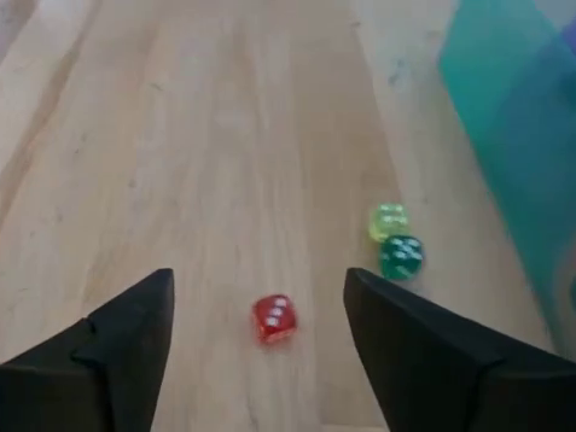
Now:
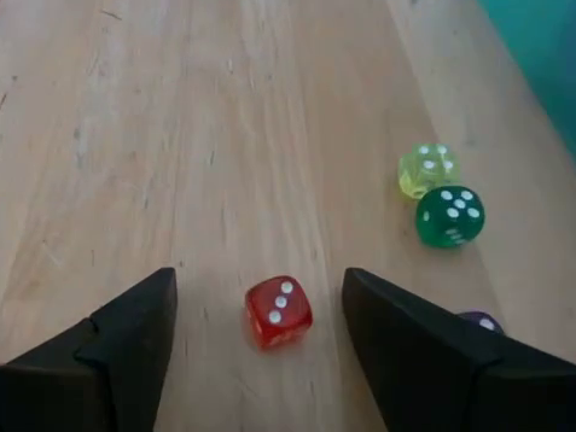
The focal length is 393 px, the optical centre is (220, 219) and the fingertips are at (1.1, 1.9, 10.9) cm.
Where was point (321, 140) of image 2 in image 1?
[313, 192]
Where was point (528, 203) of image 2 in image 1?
[463, 249]
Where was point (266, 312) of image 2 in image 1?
[266, 317]
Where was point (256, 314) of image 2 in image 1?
[259, 318]
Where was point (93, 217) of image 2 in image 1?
[145, 249]
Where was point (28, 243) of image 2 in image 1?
[98, 265]
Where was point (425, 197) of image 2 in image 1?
[385, 241]
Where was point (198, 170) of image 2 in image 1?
[222, 215]
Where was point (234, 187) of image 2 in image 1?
[248, 229]
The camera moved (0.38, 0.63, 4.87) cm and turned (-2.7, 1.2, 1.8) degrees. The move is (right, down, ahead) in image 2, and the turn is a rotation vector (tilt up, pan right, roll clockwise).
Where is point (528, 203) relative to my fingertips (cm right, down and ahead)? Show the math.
Same point in image 1: (463, 249)
Lens distortion: small
Corrected for the turn = (463, 249) rotated by (2.7, -1.2, -1.8) degrees = (452, 223)
Shift in x = 452 − 528 = -76 px
Pixels from centre = 452 − 220 = 232 px
Depth = (focal length × move right − pixels from centre × move ahead) ÷ shift = (393 × 0.38 − 232 × 4.87) ÷ (-76) = (149.34 − 1129.84) ÷ (-76) = -980.5 ÷ (-76) = 12.9 cm
Right of the camera = (x − centre x) × depth ÷ focal length = (528 − 220) × 12.9 ÷ 393 = 10.1 cm
Down from the camera = (y − centre y) × depth ÷ focal length = (203 − 219) × 12.9 ÷ 393 = -0.5 cm
Offset = (right, down, depth) − fingertips = (10.1, -0.5, 12.9) − (1.1, 1.9, 10.9) = (9.0, -2.4, 2.0) cm
Would the fingertips close on that exact spot? no
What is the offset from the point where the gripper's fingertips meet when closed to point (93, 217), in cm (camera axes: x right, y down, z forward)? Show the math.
Same point in image 1: (145, 249)
Lens distortion: small
Corrected for the turn = (145, 249) rotated by (2.7, -1.2, -1.8) degrees = (137, 233)
Shift in x = 137 − 93 = 44 px
Pixels from centre = 137 − 220 = -83 px
Depth = (focal length × move right − pixels from centre × move ahead) ÷ shift = (393 × 0.38 − (-83) × 4.87) ÷ 44 = (149.34 − (-404.21)) ÷ 44 = 553.55 ÷ 44 = 12.6 cm
Right of the camera = (x − centre x) × depth ÷ focal length = (93 − 220) × 12.6 ÷ 393 = -4.1 cm
Down from the camera = (y − centre y) × depth ÷ focal length = (217 − 219) × 12.6 ÷ 393 = -0.1 cm
Offset = (right, down, depth) − fingertips = (-4.1, -0.1, 12.6) − (1.1, 1.9, 10.9) = (-5.2, -2.0, 1.7) cm
Would the fingertips close on that exact spot? no
